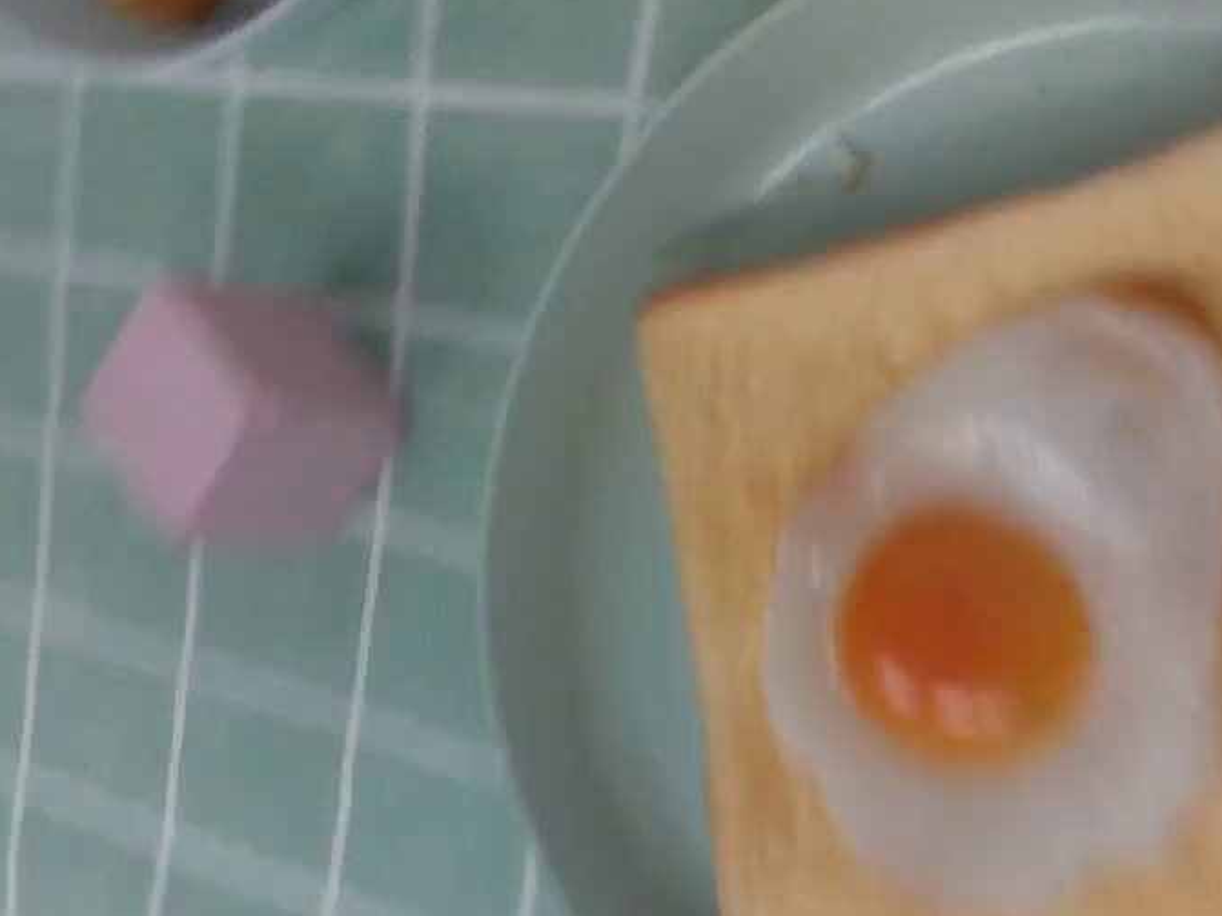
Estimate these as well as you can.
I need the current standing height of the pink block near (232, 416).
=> I'd say 3.5 cm.
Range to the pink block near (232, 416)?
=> That's 26.9 cm.
